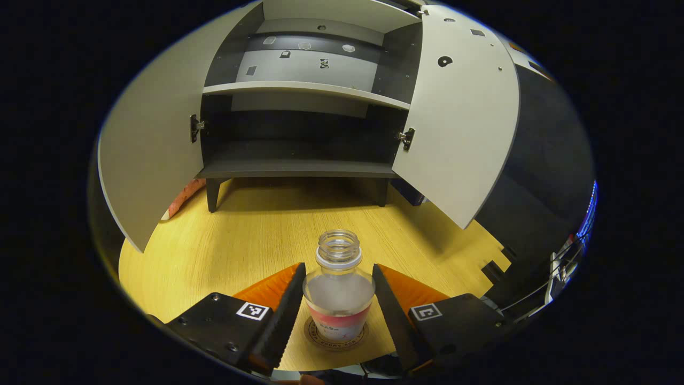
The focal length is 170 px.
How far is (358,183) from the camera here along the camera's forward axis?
580 millimetres

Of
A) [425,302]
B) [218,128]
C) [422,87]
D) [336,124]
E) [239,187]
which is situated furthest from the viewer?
[336,124]

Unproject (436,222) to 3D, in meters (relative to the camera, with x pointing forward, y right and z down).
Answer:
(0.455, 0.287, 0.092)

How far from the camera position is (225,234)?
29.2 cm

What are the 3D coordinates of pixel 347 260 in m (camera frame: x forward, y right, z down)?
(0.108, 0.004, 0.050)

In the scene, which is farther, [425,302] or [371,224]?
[371,224]

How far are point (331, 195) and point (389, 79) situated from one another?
1.487 ft

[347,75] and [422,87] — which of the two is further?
[347,75]

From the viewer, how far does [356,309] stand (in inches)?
4.01

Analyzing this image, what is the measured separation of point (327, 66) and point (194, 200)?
62.8cm

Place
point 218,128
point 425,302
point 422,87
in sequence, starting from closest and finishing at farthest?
point 425,302 → point 422,87 → point 218,128

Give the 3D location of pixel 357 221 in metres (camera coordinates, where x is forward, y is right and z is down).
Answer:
(0.410, 0.038, 0.073)

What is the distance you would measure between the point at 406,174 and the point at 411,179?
2.1 centimetres

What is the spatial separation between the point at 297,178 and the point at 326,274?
18.16 inches

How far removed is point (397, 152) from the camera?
37.5cm

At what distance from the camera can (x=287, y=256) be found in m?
0.287

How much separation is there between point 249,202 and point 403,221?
411 mm

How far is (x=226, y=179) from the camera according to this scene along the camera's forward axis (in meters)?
0.320

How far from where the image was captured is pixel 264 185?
1.554 feet

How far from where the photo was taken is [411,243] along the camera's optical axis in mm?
365

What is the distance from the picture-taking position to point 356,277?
0.116 m

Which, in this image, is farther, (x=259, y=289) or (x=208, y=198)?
(x=208, y=198)

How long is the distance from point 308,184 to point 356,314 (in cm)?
45.3
